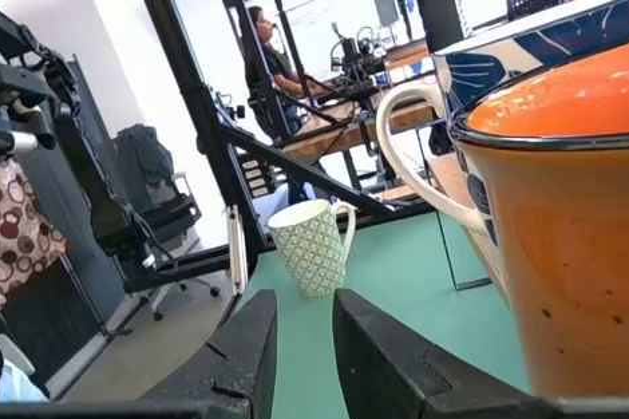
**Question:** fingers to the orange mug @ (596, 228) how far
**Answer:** 6.1 cm away.

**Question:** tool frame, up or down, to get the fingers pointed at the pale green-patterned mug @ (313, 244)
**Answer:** Move the gripper down.

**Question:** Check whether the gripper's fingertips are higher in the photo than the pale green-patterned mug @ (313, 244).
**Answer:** No.

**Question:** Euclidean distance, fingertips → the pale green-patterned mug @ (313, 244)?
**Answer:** 41.7 cm, roughly.

